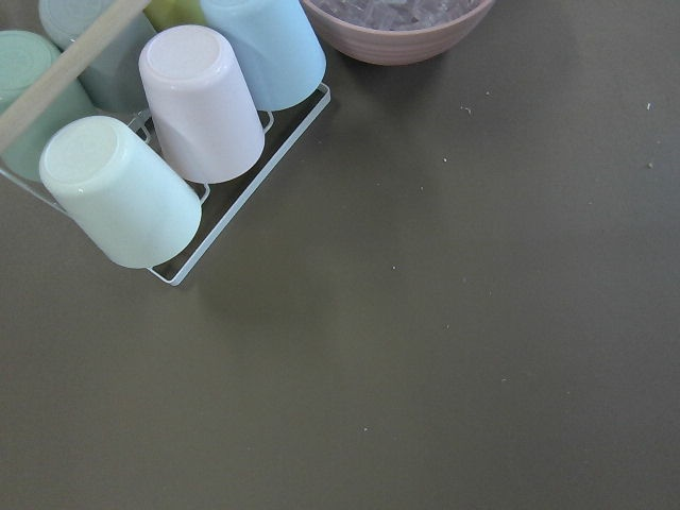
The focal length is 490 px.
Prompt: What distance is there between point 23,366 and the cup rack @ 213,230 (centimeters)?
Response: roughly 19.4 cm

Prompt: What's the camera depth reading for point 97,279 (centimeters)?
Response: roughly 43.1 cm

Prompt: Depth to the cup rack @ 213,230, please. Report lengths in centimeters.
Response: roughly 43.1 cm

